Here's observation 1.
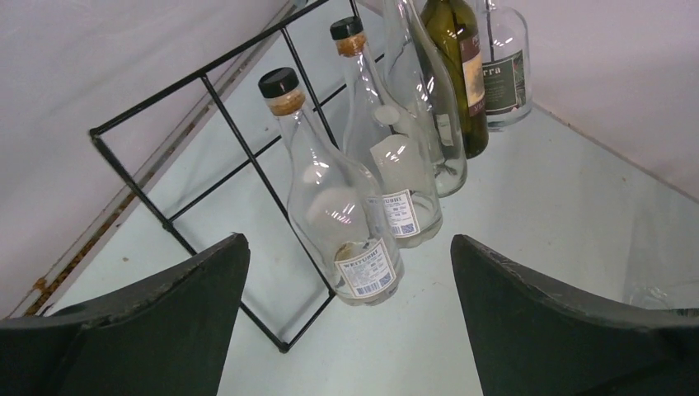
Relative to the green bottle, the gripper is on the left.
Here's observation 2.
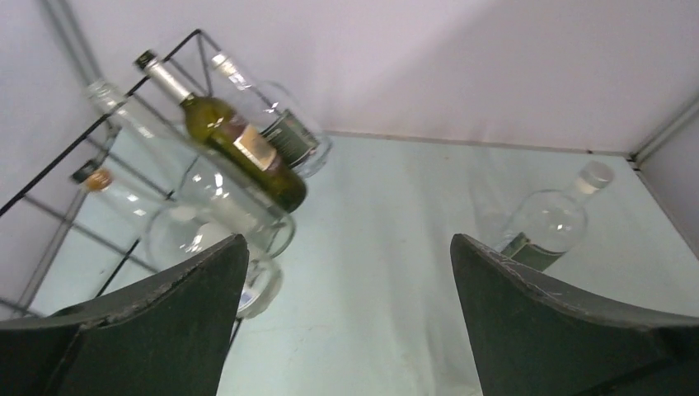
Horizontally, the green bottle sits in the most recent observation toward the left.
